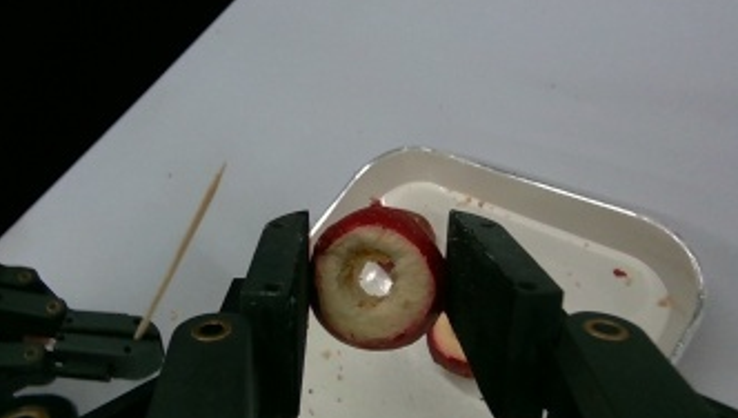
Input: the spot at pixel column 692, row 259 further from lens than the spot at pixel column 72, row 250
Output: no
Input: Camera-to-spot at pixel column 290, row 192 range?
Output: about 29.2 centimeters
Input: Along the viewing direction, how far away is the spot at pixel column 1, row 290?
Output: about 19.5 centimeters
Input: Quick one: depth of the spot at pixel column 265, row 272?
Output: about 7.6 centimeters
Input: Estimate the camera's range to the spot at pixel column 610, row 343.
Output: about 6.6 centimeters
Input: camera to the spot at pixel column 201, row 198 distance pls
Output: about 33.1 centimeters
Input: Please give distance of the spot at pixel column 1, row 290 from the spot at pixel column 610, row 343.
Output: about 23.0 centimeters
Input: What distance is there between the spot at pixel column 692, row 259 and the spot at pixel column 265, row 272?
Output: about 14.2 centimeters
